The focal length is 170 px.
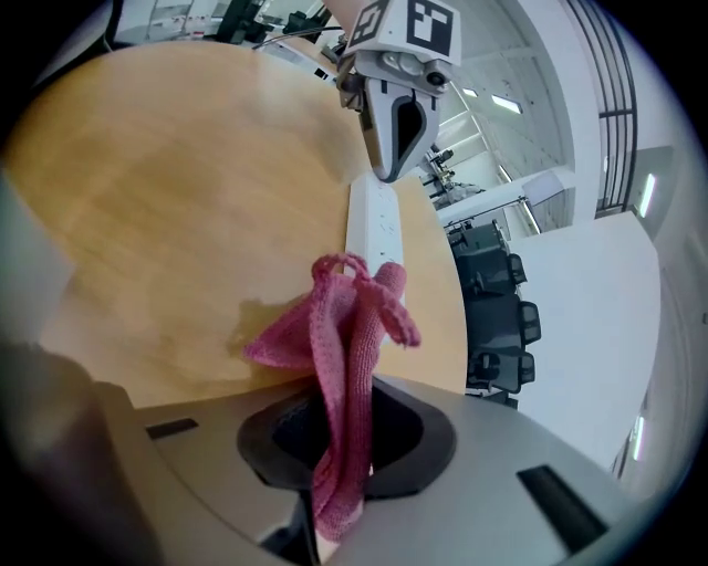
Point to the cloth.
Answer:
(345, 333)

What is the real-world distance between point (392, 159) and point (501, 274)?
5.912ft

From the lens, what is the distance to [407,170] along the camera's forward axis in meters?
0.152

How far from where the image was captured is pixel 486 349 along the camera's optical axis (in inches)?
40.63

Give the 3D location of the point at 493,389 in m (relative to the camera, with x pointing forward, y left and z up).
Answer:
(1.158, -1.357, -0.939)

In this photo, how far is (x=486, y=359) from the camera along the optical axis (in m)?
0.808

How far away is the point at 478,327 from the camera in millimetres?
1127

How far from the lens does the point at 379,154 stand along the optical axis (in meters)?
0.130

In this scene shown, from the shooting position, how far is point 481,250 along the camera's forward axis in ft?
4.972

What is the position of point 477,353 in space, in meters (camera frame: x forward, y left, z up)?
(1.063, -0.972, -0.481)

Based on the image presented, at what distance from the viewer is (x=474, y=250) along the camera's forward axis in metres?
1.561

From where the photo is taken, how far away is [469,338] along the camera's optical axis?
1.139 metres

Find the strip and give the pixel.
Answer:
(375, 227)
